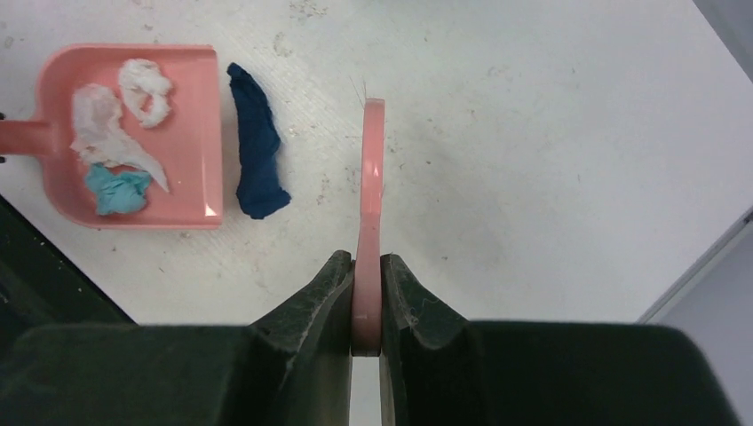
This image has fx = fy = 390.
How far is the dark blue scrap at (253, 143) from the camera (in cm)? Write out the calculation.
True size ~ 15.1 cm
Endpoints: (240, 67), (267, 215)
Size in the image = sqrt((267 - 240)**2 + (215 - 67)**2) = 150 px
Depth = focal length * true size / size in the image = 390 * 15.1 / 150 = 39.3 cm
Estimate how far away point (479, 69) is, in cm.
41.9
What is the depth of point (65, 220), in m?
0.379
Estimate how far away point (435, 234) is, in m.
0.422
